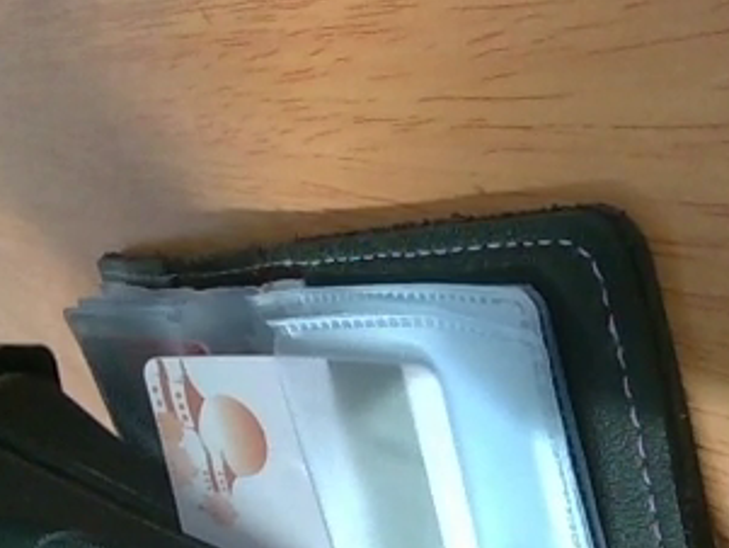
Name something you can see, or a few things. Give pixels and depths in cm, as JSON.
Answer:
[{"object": "white card", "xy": [219, 440], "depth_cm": 13.7}, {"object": "black stitched folding card holder", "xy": [628, 406], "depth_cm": 8.7}]

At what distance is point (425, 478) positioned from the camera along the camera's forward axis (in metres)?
0.114

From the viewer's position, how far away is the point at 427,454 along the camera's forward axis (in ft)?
0.367

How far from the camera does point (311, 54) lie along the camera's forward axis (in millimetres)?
120

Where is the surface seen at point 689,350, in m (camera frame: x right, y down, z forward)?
(0.029, 0.007, 0.084)

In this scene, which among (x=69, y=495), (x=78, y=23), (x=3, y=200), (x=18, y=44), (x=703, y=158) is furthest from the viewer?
(x=3, y=200)

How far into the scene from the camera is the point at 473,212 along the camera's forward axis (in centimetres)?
10.3

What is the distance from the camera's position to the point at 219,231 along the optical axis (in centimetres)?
16.3

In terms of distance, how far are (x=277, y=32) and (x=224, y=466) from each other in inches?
2.38

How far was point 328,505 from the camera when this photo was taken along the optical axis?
4.99 inches

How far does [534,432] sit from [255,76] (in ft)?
0.215

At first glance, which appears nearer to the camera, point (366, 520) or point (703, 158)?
point (703, 158)

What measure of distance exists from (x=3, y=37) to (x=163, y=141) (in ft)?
0.275

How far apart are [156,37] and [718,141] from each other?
0.106 meters

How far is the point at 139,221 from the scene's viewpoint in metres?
0.196

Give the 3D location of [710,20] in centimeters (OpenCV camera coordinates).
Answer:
(2.6, -1.9, 7.2)

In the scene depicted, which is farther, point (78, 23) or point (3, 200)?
point (3, 200)

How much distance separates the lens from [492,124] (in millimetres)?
96
